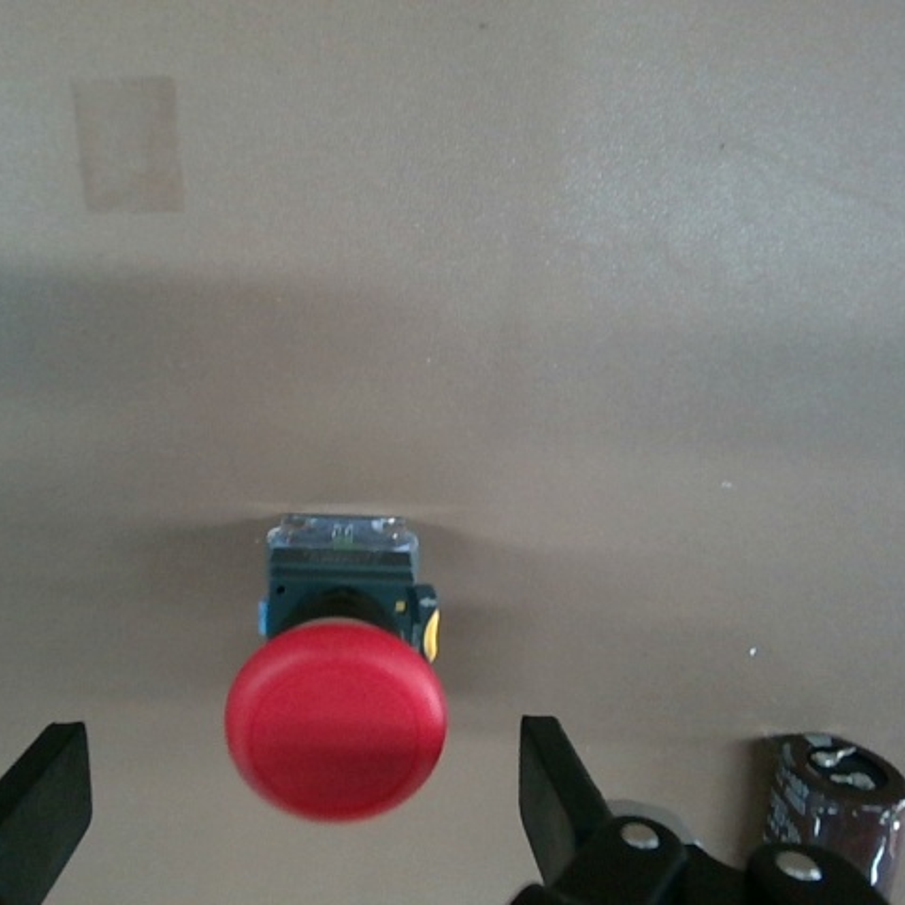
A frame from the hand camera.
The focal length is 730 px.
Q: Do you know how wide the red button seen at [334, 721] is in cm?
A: 3.8cm
